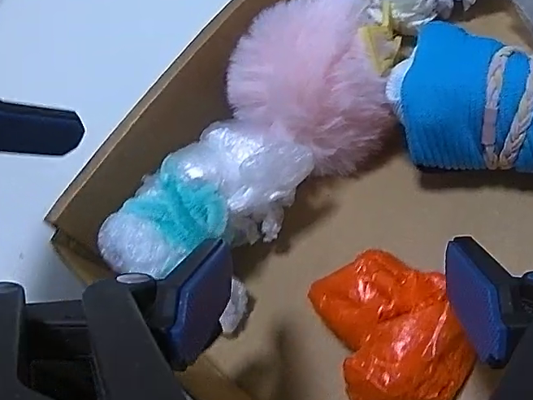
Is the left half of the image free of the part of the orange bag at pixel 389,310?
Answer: Yes
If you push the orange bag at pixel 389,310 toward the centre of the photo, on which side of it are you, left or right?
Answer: Right
